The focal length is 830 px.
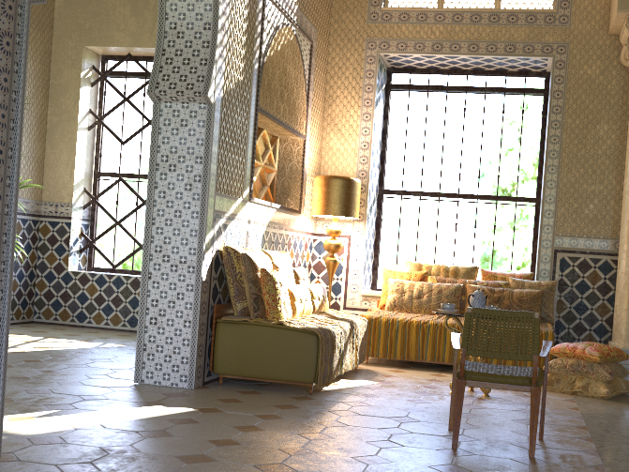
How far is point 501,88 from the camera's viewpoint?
560 inches

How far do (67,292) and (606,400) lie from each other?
941cm

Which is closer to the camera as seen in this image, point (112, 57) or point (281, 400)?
point (281, 400)

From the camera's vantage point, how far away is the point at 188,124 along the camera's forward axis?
30.1 ft

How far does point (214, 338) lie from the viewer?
942 cm

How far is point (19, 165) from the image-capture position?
5746mm

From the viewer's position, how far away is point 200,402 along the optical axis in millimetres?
8328

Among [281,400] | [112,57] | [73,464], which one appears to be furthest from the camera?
[112,57]

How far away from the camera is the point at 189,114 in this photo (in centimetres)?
918

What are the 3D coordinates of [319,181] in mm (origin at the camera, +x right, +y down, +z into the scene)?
(77, -834, 12856)

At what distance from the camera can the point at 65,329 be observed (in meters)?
14.3

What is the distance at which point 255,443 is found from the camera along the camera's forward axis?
21.8ft

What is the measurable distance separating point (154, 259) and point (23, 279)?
651cm

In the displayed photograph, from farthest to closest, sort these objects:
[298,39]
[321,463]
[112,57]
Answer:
[112,57], [298,39], [321,463]

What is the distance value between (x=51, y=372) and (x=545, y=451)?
5678mm

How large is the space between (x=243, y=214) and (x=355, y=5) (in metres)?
5.30

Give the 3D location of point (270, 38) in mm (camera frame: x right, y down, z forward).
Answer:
(-565, -2548, 10943)

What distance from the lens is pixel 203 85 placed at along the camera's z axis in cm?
898

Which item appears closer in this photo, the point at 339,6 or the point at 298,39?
the point at 298,39

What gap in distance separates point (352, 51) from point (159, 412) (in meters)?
8.08

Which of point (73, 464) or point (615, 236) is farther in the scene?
point (615, 236)

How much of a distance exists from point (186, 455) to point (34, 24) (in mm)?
10772

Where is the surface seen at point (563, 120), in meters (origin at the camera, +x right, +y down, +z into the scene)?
(3.95, -1.82, 13.04)
